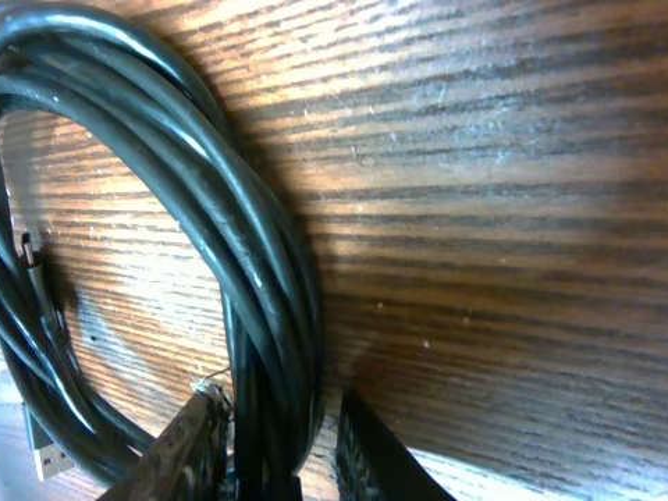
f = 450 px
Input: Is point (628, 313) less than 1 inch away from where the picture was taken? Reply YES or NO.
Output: NO
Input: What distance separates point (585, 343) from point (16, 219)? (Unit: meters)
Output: approximately 0.151 meters
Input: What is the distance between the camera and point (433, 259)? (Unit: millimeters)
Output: approximately 74 millimeters
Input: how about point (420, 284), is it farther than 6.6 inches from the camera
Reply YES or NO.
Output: NO
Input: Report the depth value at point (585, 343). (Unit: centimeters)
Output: approximately 6.9 centimeters
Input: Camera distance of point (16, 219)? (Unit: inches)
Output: approximately 5.2 inches
